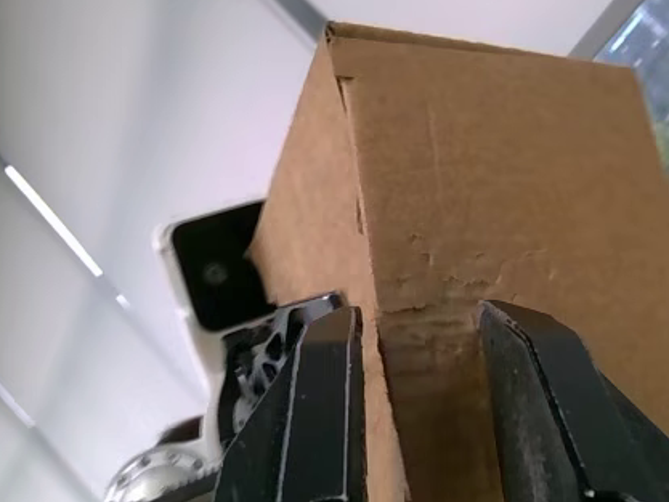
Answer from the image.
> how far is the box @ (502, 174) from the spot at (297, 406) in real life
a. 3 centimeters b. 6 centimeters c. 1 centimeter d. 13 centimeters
b
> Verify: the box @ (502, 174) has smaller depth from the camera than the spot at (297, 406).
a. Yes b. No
b
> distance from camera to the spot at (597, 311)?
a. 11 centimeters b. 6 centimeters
a
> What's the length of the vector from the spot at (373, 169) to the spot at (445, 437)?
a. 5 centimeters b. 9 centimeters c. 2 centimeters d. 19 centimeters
a
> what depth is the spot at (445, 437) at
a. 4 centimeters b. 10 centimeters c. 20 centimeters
b
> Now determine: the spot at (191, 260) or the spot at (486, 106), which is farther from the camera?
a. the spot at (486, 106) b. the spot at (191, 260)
b
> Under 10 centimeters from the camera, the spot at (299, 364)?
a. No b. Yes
b
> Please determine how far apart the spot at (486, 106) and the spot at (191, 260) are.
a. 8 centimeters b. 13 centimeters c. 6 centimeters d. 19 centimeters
b
